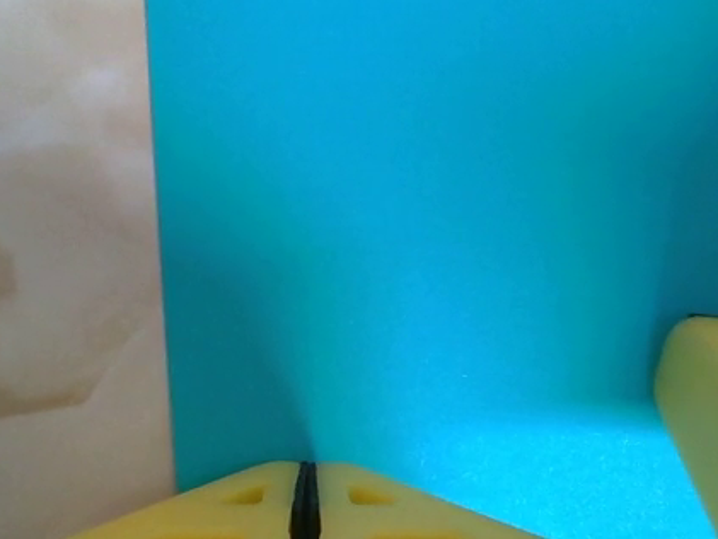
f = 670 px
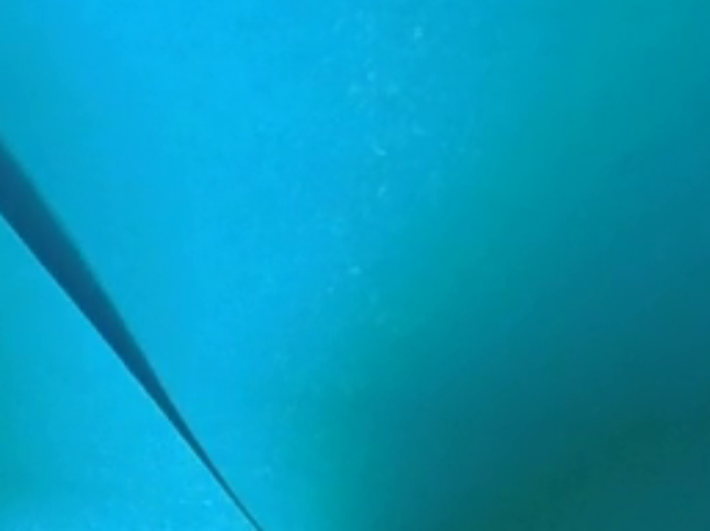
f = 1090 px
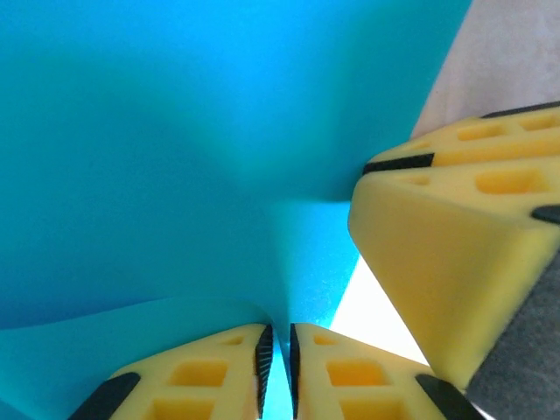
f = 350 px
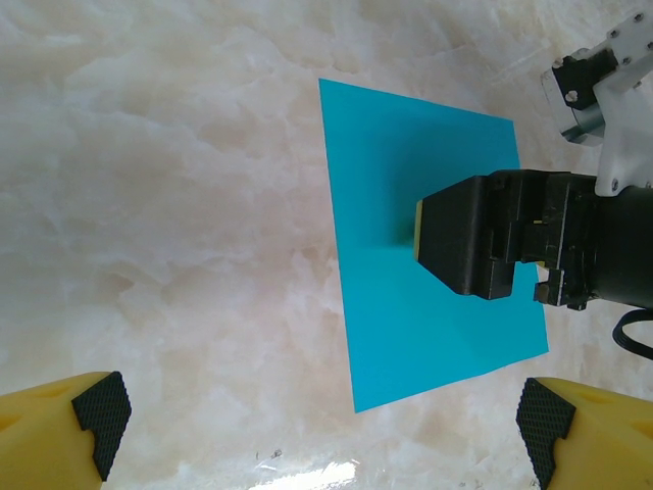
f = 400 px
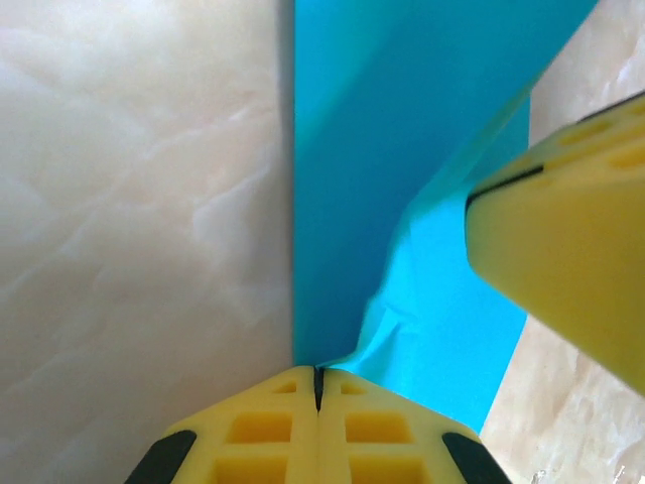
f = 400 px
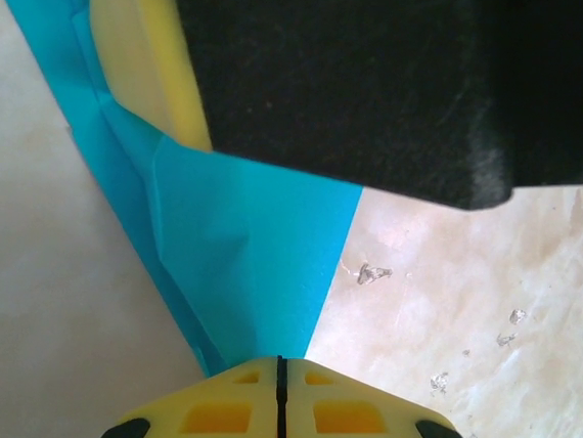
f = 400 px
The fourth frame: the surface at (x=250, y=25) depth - 22.2 cm.
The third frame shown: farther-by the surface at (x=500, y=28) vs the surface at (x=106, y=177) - 3.1 cm.
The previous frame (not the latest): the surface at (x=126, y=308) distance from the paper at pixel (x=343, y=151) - 5.8 cm.
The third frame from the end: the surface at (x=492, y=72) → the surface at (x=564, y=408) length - 33.2 cm.
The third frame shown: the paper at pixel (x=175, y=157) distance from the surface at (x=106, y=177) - 1.3 cm.
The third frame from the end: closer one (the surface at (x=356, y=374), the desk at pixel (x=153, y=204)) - The desk at pixel (x=153, y=204).
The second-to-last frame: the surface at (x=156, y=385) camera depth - 7.7 cm.
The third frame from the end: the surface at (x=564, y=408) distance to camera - 7.8 cm.
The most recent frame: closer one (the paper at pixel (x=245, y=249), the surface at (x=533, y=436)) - The paper at pixel (x=245, y=249).
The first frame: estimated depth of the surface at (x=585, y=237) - 10.2 cm.
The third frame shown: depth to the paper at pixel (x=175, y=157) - 6.6 cm.
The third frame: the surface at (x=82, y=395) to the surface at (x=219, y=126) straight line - 6.6 cm.
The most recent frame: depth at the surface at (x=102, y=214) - 8.1 cm.
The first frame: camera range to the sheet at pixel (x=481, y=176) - 9.3 cm.
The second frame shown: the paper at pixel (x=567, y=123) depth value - 6.8 cm.
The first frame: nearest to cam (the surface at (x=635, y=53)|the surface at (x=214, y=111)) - The surface at (x=214, y=111).
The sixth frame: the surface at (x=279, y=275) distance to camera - 10.1 cm.
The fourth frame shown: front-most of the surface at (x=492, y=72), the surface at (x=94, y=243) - The surface at (x=94, y=243).
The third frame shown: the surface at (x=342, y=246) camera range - 9.6 cm.
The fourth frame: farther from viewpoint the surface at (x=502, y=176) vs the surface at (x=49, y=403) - The surface at (x=502, y=176).
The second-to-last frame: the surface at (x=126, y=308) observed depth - 7.3 cm.
